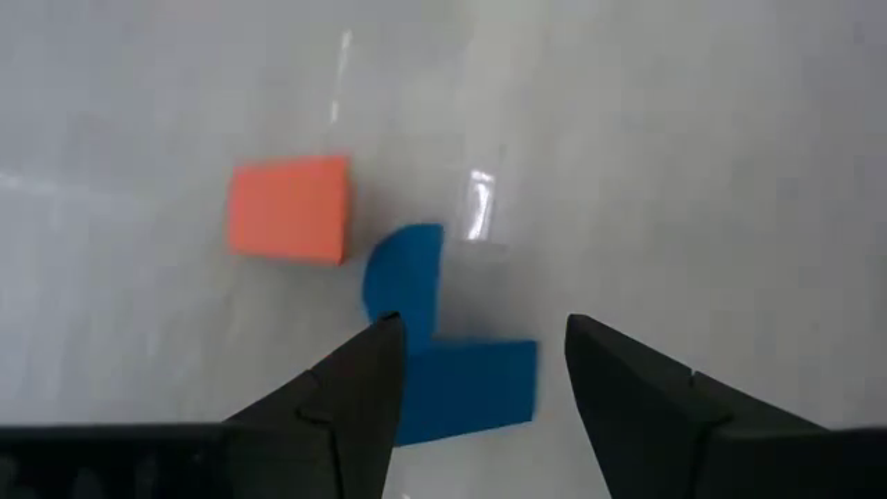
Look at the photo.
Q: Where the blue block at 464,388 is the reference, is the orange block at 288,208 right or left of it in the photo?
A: left
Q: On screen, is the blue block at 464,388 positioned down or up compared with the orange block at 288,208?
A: down
